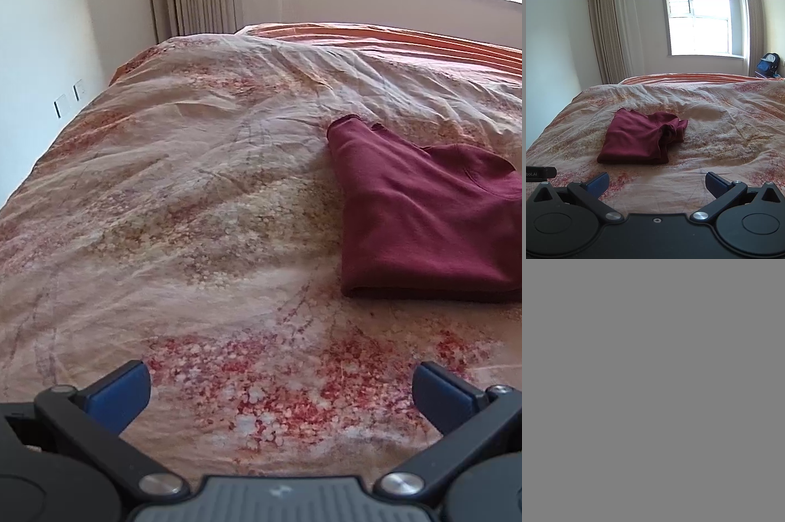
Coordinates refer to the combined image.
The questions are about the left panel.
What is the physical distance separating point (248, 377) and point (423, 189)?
0.265 meters

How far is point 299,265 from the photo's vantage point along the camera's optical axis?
1.248ft

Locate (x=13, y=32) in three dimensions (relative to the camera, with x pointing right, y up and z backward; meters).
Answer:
(-0.972, 0.880, -1.200)

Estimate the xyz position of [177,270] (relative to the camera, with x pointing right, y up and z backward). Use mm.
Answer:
(-76, -8, -368)

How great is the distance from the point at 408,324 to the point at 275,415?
0.137 metres

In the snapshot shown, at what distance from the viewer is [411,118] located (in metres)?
0.562

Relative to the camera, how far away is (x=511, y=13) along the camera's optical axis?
81.36 inches

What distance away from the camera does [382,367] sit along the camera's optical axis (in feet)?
0.967

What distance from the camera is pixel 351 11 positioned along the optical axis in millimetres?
2317

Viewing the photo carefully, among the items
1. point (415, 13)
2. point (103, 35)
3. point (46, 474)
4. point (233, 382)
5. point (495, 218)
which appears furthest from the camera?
point (415, 13)

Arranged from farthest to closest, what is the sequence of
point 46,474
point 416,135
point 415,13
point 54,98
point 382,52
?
point 415,13, point 54,98, point 382,52, point 416,135, point 46,474

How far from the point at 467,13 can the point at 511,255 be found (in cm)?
272.7

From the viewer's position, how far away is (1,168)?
1.314 metres

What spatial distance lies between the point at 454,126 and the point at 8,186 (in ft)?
4.990

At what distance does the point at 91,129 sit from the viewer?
1.907 ft

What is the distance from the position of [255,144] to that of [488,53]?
1.277 metres

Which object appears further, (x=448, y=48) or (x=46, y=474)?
(x=448, y=48)

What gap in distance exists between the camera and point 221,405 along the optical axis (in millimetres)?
271

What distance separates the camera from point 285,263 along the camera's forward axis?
0.381 m

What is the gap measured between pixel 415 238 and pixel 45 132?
5.646 ft

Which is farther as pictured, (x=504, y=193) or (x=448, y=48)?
(x=448, y=48)

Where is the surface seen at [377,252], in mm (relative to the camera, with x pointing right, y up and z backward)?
(99, 7, -341)

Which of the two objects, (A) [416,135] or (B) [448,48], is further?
(B) [448,48]
